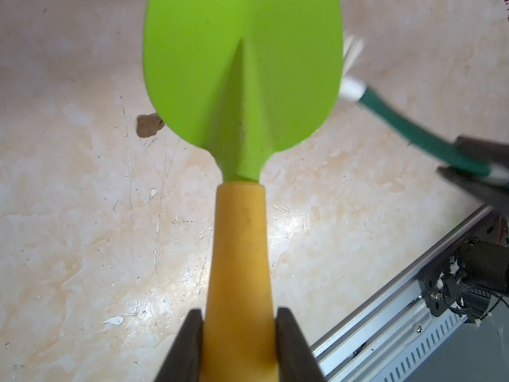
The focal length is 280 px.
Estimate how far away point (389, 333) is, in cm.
38.7
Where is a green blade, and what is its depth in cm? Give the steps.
Location: (242, 36)
Endpoints: (143, 51), (341, 51)
Apparent span = 341 − 143 = 198 px
Actual span ≈ 6.9 cm
Depth = focal length × actual span / apparent span = 280 × 6.9 / 198 = 9.8 cm
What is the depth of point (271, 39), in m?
0.097
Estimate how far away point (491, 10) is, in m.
0.442
